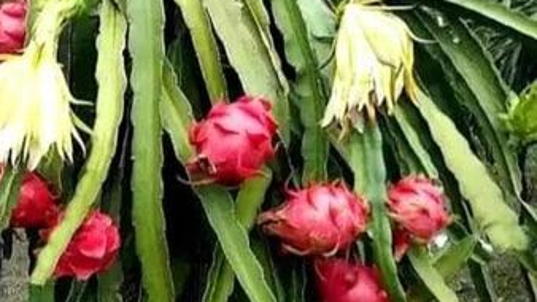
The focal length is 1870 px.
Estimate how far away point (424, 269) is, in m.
2.181
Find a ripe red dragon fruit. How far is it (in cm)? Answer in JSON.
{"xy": [318, 220], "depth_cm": 209.1}
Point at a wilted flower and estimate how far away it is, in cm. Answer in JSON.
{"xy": [21, 97], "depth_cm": 205.5}
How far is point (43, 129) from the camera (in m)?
2.043
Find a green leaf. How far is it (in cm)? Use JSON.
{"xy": [153, 158], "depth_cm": 214.1}
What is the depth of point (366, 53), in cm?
216.3
